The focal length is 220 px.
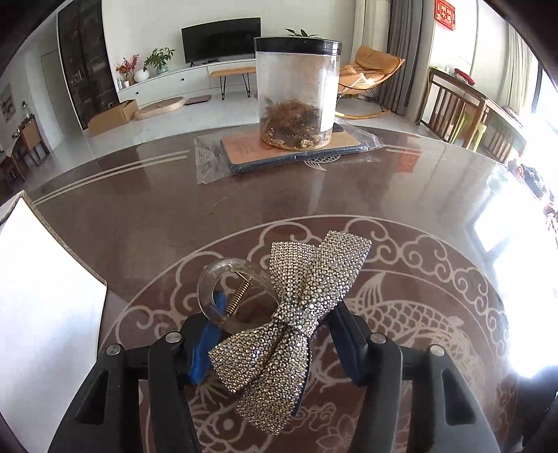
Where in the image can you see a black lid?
[298,46]

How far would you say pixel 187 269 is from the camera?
0.142 metres

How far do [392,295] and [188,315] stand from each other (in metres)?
0.136

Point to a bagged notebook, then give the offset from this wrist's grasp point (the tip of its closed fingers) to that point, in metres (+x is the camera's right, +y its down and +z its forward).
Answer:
[278, 153], offset (0.005, -0.126, 0.077)

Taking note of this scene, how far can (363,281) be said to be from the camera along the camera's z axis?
0.448ft

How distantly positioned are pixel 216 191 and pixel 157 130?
189.2 cm

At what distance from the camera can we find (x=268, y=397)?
6.4cm

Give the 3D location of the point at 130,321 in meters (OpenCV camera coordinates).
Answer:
(-0.099, 0.054, 0.117)

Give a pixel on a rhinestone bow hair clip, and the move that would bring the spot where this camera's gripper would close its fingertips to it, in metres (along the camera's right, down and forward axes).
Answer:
(296, 310), offset (0.009, -0.008, -0.049)

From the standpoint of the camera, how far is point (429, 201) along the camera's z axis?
7.37 inches

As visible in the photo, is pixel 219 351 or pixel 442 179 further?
pixel 442 179

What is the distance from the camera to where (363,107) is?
1734 millimetres

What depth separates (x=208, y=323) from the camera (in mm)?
90

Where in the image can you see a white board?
(38, 296)

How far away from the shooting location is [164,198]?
0.186 metres

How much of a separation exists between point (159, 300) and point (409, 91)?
2601mm

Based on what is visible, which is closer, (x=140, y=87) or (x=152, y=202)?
(x=152, y=202)

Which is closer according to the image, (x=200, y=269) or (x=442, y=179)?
(x=200, y=269)

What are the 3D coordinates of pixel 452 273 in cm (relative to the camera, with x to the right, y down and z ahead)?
(15.4, 2.7, 13.6)

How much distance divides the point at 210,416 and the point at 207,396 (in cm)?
1.3

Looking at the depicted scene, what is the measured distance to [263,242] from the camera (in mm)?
155
